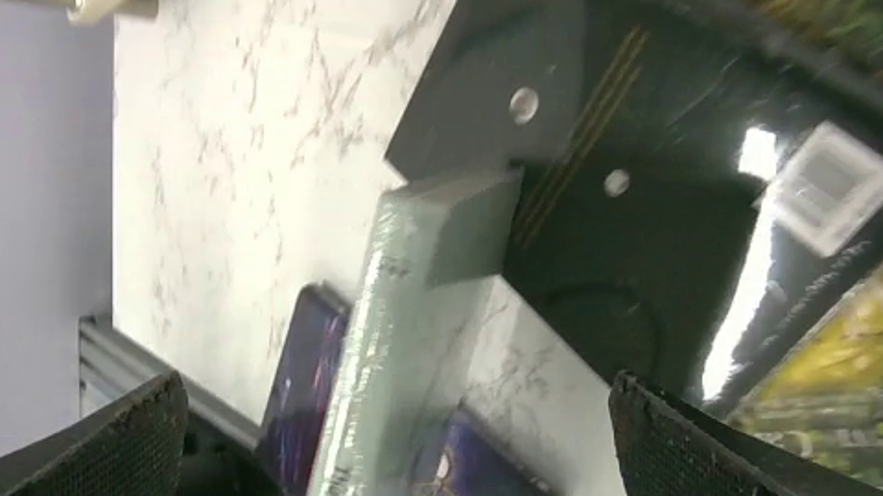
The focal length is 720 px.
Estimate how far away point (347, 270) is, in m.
0.475
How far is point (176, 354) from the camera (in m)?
0.652
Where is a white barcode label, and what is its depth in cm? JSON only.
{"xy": [835, 183], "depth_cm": 24.3}
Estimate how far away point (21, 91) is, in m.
0.694
